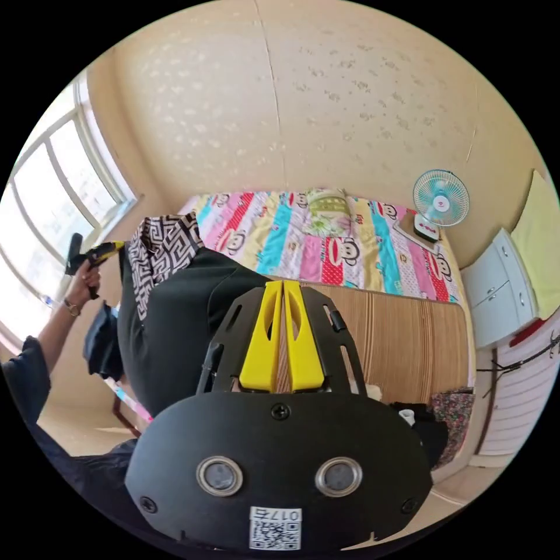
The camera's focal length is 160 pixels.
Question: How far does the camera sit from the point at (280,262) (inches)?
Answer: 33.8 inches

Question: How far does the camera sit from the point at (266,265) (inches)?
Answer: 33.6 inches

Question: How far does the camera sit from the point at (360,171) (inches)?
Answer: 35.3 inches

Question: How far does the camera sit from the point at (277,216) (inches)?
Answer: 41.3 inches

Question: How far does the camera sit from the point at (217,168) (inches)?
Answer: 43.3 inches

Question: How far does the camera sit from the point at (249,161) (inches)?
Answer: 40.0 inches

Question: Please report the distance between the lens and the point at (365,357). (Unit: inches)
Answer: 22.1 inches

